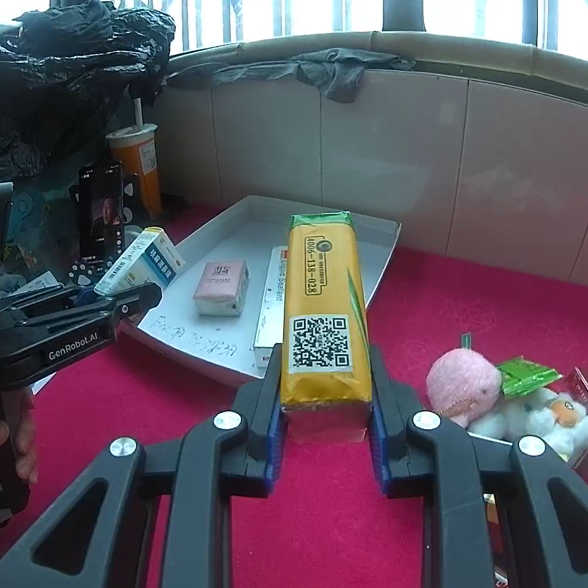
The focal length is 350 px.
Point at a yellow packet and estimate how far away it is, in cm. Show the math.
Location: (325, 333)
Edge pixels: (284, 325), (366, 325)
Size in the image = 366 − 284 = 82 px
Physical size ≈ 2.4 cm
Depth = focal length × physical size ÷ size in the image = 350 × 2.4 ÷ 82 = 10.2 cm
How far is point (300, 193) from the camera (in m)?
0.540
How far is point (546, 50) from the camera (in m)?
0.321
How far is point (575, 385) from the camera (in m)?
0.240
